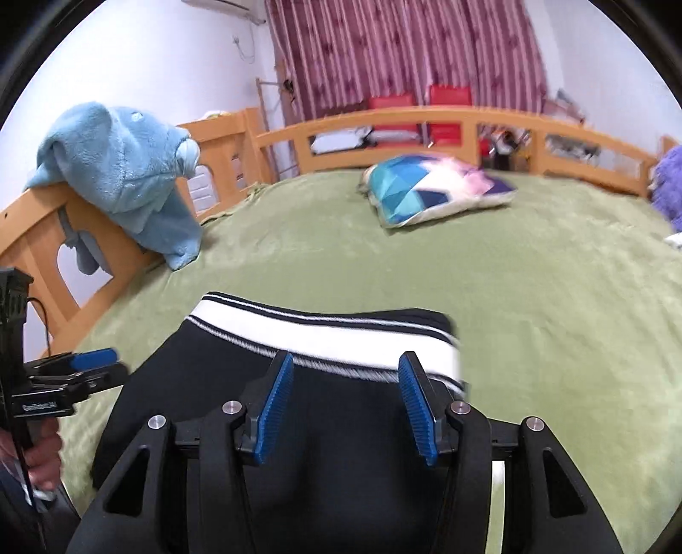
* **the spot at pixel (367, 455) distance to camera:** 0.144 metres
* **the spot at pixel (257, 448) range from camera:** 0.061 metres
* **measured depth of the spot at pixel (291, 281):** 0.425 metres
